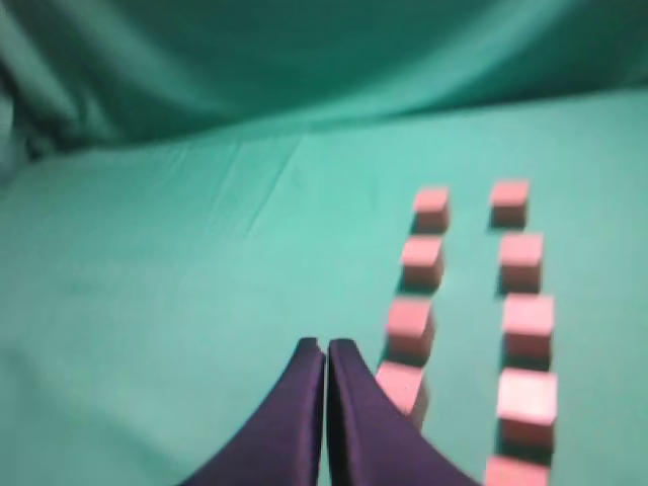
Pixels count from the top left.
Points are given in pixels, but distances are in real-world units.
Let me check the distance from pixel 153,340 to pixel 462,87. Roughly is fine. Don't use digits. Five hundred ten millimetres
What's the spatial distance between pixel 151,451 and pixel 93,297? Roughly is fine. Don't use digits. Two hundred forty-one millimetres
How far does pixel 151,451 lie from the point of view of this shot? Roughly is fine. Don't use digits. Three hundred sixty millimetres
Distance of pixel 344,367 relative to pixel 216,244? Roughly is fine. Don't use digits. Four hundred eighty-eight millimetres
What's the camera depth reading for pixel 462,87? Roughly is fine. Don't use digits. Six hundred eighty-eight millimetres
